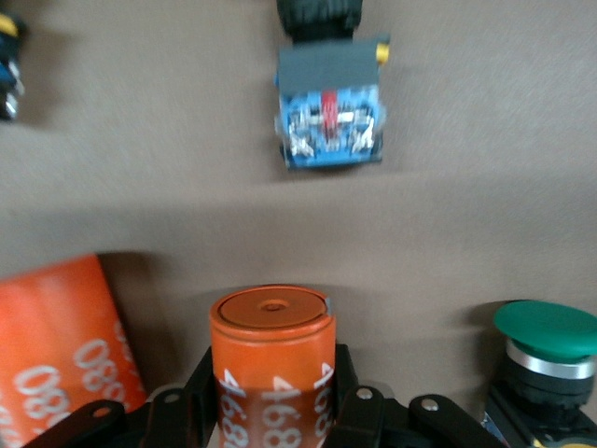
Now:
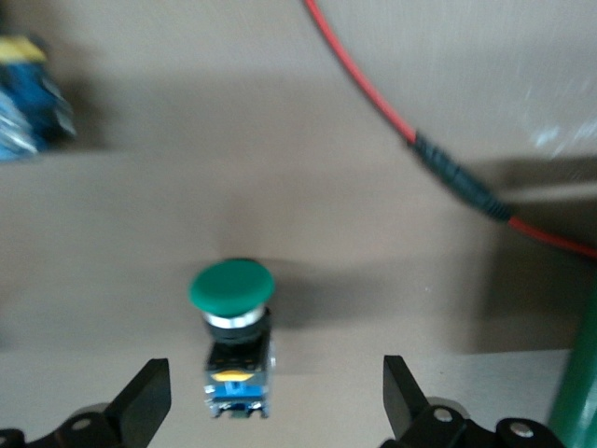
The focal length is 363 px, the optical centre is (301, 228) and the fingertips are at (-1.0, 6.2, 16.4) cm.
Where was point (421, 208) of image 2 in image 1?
out of view
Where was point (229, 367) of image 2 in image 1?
[572, 439]
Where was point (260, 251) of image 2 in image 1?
[549, 293]
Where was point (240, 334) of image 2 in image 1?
[582, 389]
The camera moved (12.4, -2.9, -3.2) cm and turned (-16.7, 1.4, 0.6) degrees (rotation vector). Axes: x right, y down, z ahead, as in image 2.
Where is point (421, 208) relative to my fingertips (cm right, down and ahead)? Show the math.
In image 1: out of view, so can't triangulate
Depth ≈ 17.2 cm
Right of the camera = (x - centre x) * depth / focal length = (421 - 301) * 17.2 / 363 = 5.7 cm
Down from the camera = (y - centre y) * depth / focal length = (208 - 228) * 17.2 / 363 = -0.9 cm
Offset = (right, down, depth) - fingertips = (5.7, -0.9, 17.2) - (-1.0, 6.2, 16.4) = (6.7, -7.1, 0.8) cm
Between the fingers? no
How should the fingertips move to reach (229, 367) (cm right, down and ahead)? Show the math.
In image 1: (572, 439)
Lens distortion: small
With the camera's turn undone = (572, 439) rotated by (16.7, -1.4, -0.6) degrees = (531, 310)
Parallax in x = 531 - 229 = 302 px
Pixels from centre = 531 - 301 = 230 px
Depth = (focal length * move right - pixels from centre * move ahead) / parallax = (363 * 12.4 - 230 * (-3.2)) / 302 = (4501.2 - (-736)) / 302 = 5237.2 / 302 = 17.3 cm
Right of the camera = (x - centre x) * depth / focal length = (229 - 301) * 17.3 / 363 = -3.4 cm
Down from the camera = (y - centre y) * depth / focal length = (367 - 228) * 17.3 / 363 = 6.6 cm
Offset = (right, down, depth) - fingertips = (-3.4, 6.6, 17.3) - (-1.0, 6.2, 16.4) = (-2.4, 0.4, 0.9) cm
Between the fingers? maybe
